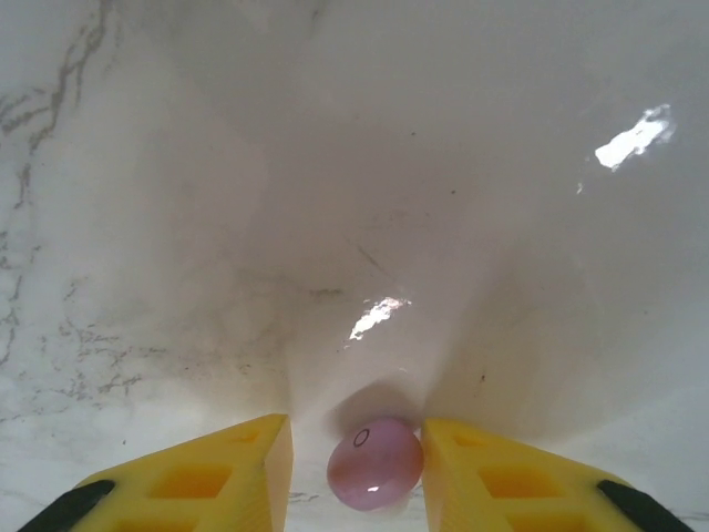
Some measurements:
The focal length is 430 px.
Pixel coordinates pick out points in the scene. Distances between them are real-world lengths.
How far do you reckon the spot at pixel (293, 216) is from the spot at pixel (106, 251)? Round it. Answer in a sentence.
The estimated distance from the spot at pixel (106, 251) to the spot at pixel (293, 216) is 0.04 m.
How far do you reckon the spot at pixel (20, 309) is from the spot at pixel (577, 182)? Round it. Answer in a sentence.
The estimated distance from the spot at pixel (577, 182) to the spot at pixel (20, 309) is 0.11 m.
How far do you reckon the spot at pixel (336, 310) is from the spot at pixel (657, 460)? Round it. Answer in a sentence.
The estimated distance from the spot at pixel (657, 460) to the spot at pixel (336, 310) is 0.07 m.
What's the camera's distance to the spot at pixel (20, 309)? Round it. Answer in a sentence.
Seen from the camera, the spot at pixel (20, 309) lies at a depth of 0.09 m.
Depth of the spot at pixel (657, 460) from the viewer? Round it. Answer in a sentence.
The spot at pixel (657, 460) has a depth from the camera of 0.09 m.
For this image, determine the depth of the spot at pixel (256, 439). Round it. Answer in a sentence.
From where the picture was taken, the spot at pixel (256, 439) is about 0.08 m away.
